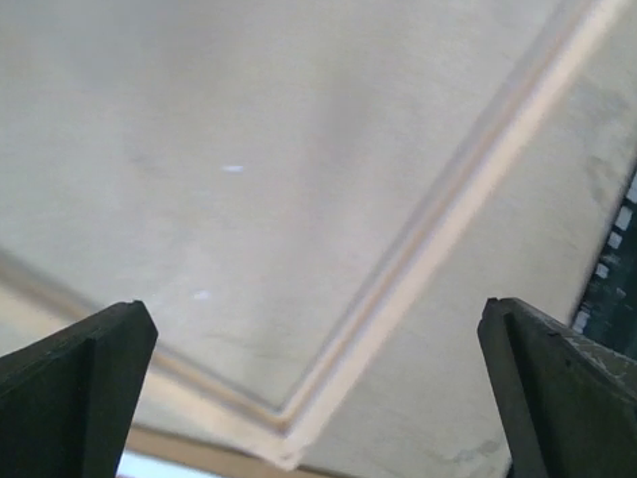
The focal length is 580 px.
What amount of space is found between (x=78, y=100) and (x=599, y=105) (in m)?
0.29

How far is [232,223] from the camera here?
313 millimetres

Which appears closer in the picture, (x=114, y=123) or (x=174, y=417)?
(x=114, y=123)

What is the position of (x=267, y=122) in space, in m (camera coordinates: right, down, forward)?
(-0.026, -0.061, 0.303)

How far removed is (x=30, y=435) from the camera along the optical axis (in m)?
0.10

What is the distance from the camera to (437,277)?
1.118 feet

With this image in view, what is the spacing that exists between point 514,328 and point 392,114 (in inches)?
7.97

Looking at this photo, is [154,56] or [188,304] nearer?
[154,56]

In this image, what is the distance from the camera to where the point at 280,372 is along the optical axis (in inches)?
13.26

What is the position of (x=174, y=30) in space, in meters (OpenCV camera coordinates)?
(-0.071, -0.103, 0.286)

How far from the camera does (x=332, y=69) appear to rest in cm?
30.3

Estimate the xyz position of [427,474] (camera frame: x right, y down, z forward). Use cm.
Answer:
(7.0, 14.9, 37.1)

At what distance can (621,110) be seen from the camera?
0.34 metres

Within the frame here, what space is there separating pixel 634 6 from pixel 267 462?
34.3cm

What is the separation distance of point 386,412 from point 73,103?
246 mm

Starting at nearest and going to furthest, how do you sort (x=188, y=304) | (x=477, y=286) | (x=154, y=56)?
(x=154, y=56) < (x=188, y=304) < (x=477, y=286)

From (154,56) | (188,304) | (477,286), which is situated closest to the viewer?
(154,56)

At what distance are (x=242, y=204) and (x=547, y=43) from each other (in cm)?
19.5

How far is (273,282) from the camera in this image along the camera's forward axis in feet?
1.06

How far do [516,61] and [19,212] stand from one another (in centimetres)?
27.5

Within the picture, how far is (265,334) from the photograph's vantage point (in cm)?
33.0

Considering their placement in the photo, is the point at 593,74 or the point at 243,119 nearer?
the point at 243,119

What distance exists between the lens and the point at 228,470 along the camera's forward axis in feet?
1.12
